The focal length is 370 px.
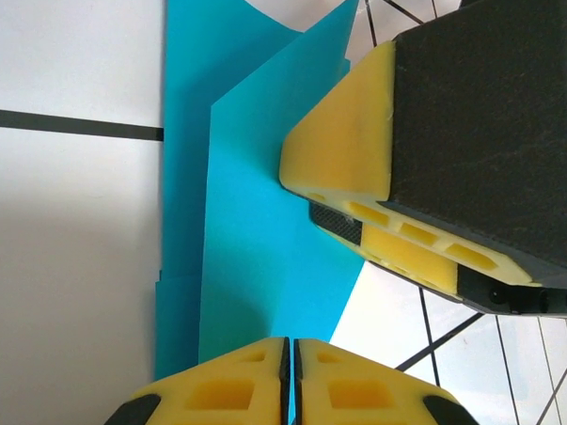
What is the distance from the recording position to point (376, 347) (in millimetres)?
157

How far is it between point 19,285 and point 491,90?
3.94 inches

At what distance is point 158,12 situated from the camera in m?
0.114

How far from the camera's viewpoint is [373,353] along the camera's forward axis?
155 mm

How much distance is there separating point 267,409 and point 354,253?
0.101m

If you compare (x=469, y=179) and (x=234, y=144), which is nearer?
(x=469, y=179)

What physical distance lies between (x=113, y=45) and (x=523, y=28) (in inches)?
3.80

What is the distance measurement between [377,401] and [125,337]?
2.38 inches

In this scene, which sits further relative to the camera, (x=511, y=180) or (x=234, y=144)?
(x=234, y=144)

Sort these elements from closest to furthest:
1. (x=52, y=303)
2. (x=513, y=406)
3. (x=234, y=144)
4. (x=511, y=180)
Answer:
(x=511, y=180), (x=52, y=303), (x=234, y=144), (x=513, y=406)

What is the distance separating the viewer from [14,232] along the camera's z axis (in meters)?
0.079

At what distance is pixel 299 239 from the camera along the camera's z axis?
131mm

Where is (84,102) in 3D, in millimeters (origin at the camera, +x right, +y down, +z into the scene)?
(-50, -28, 94)

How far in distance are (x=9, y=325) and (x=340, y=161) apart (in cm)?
7.7

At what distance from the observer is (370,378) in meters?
0.071

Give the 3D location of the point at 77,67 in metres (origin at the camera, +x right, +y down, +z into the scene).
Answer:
(-0.052, -0.037, 0.094)

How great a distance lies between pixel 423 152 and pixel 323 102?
33 mm

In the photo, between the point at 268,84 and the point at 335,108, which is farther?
the point at 268,84

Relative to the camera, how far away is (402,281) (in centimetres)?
18.0

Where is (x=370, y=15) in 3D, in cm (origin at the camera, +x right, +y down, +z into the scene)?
(4.8, -10.9, 20.6)

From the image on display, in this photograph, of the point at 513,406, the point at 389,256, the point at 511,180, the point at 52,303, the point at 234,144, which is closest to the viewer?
the point at 511,180

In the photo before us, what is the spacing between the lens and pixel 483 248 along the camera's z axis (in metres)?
0.066

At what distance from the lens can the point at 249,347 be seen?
8.3 cm
